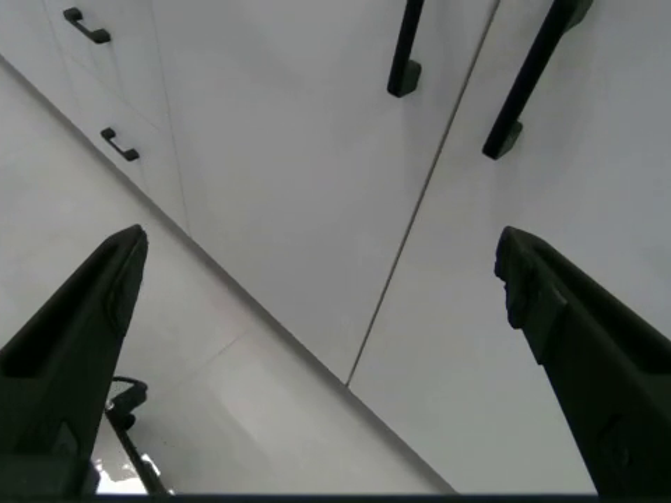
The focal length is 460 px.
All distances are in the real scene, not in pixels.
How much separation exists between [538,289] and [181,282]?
0.84 metres

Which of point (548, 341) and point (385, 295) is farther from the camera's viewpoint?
point (385, 295)

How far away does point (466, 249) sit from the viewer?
0.37 m

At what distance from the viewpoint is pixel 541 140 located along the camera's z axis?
28.0cm

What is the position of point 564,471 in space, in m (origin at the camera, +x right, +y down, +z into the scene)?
(0.199, 0.194, 0.420)

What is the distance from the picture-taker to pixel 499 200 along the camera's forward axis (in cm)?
32.2

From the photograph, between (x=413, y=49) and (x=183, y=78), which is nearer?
(x=413, y=49)

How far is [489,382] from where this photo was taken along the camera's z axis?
1.417 feet

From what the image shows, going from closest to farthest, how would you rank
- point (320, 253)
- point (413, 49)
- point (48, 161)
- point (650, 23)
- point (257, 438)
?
point (650, 23)
point (413, 49)
point (320, 253)
point (257, 438)
point (48, 161)

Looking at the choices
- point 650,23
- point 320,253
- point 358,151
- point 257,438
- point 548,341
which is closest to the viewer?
point 548,341

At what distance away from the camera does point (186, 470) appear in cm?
67.5

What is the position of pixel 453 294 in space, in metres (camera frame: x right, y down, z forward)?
(0.100, 0.037, 0.404)

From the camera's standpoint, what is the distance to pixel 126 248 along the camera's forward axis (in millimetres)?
107

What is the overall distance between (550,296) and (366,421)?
2.299 ft

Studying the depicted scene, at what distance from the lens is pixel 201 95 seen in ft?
1.76

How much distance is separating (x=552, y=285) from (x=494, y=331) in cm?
31.0

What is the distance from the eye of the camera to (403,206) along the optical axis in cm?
39.3

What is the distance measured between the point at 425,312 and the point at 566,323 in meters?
0.35

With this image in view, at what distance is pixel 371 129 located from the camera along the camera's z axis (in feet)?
1.22

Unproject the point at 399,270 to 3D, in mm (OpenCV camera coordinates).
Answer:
(58, 18, 441)

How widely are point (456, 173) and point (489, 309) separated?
11.9 cm

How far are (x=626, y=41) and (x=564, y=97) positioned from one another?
3.8cm

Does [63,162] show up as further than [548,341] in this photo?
Yes
